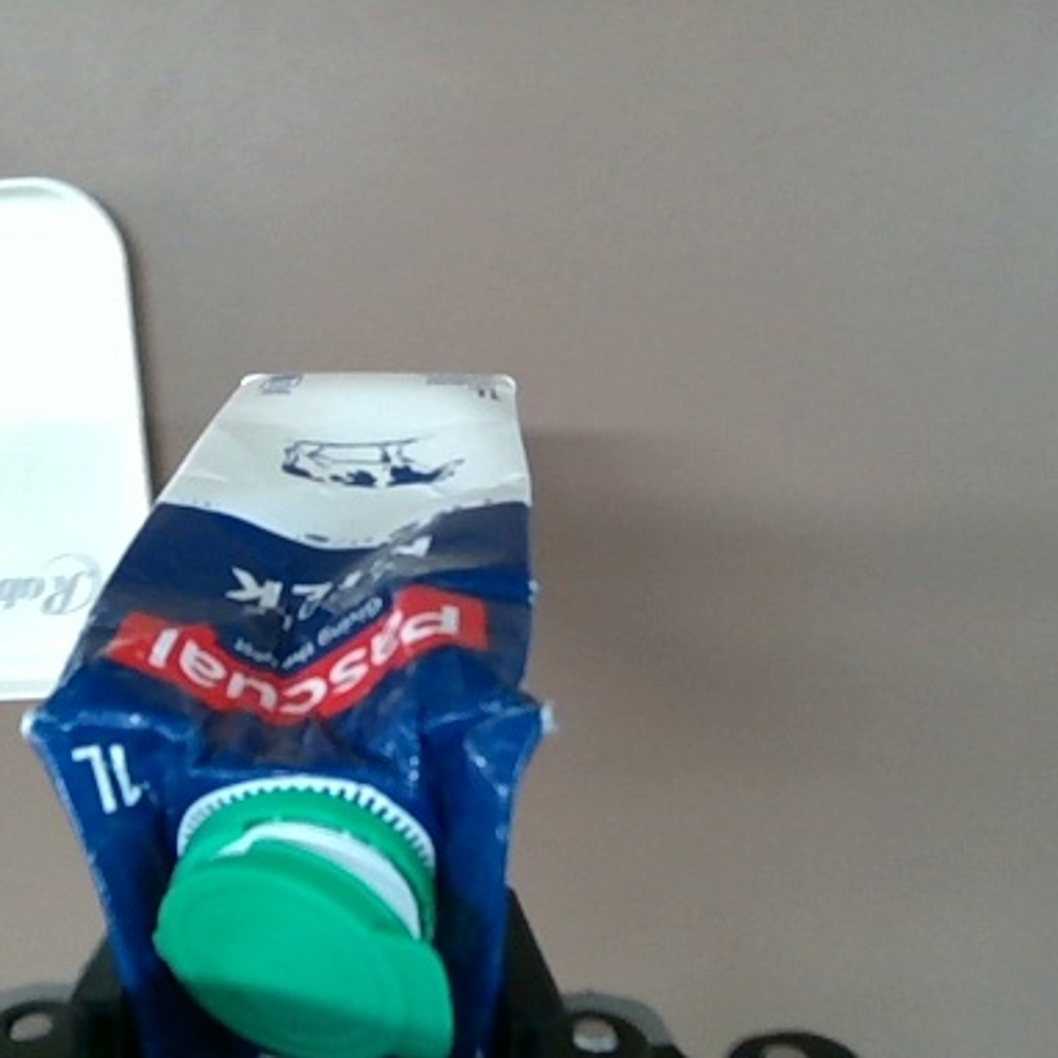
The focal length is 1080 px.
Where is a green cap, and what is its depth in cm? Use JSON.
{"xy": [297, 912], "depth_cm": 11.3}
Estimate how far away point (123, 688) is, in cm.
12.8
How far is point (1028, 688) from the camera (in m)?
0.489
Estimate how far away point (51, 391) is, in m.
0.456
